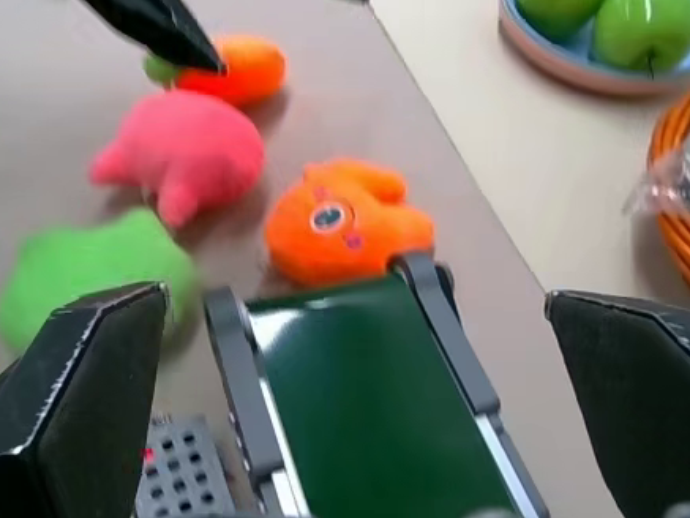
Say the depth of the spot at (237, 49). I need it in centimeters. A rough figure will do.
approximately 42 centimeters
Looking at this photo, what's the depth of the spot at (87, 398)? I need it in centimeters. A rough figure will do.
approximately 7 centimeters
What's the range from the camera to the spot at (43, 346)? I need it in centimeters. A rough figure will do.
approximately 7 centimeters
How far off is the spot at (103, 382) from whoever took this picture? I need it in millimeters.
approximately 72 millimeters
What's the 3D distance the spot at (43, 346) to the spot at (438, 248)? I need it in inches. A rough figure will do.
approximately 14 inches
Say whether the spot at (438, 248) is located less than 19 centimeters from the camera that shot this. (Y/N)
N
